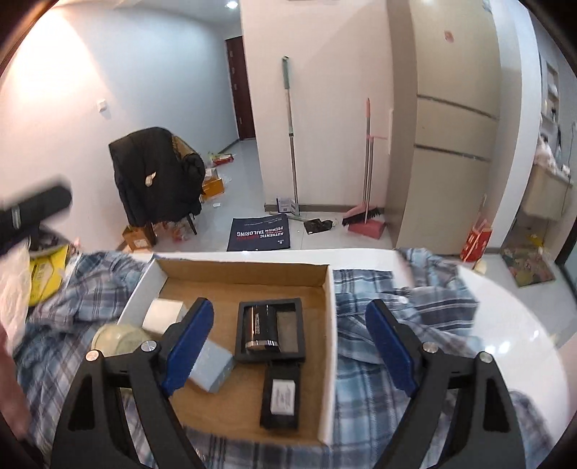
farther one between the point at <413, 171> and the point at <266, 421>: The point at <413, 171>
closer: the point at <298, 209> or the point at <380, 113>: The point at <380, 113>
lens-to-point at <332, 84> distance: 112.6 cm
Distance (the point at <266, 421>, the point at <380, 113>): 155.2 cm
camera-to-point at <128, 226> distance: 154.6 cm
